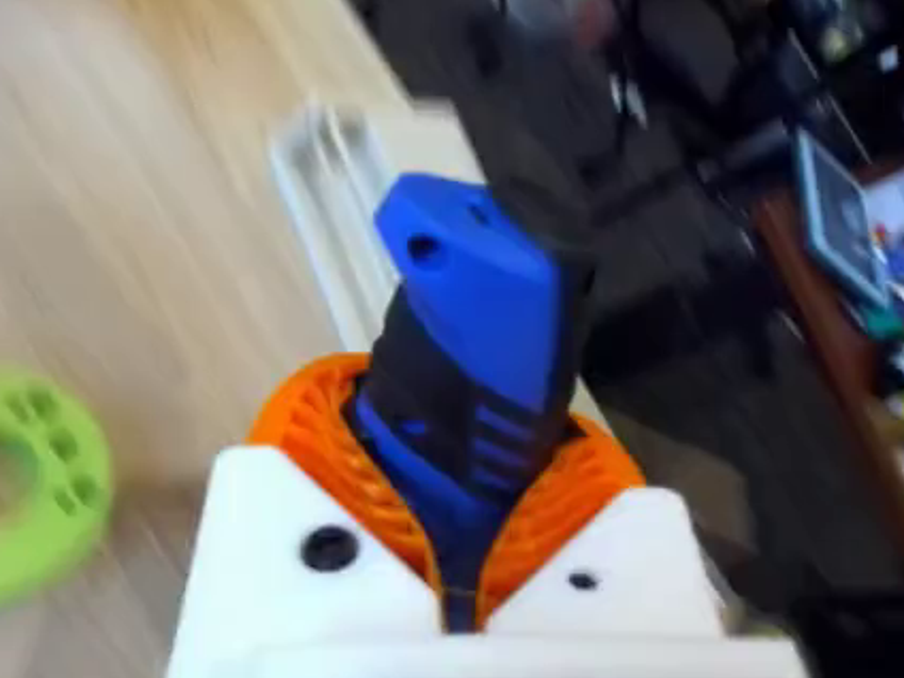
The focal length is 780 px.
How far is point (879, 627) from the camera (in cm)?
238.1
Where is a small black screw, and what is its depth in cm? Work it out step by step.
Pixel: (329, 549)
Endpoints: (301, 550), (357, 550)
Size in pixels = 357 - 301 = 56 px
True size ≈ 1.1 cm
Depth = focal length × true size / size in pixels = 780 × 1.1 / 56 = 15.3 cm
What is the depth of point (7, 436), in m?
0.282
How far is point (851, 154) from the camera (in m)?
2.848
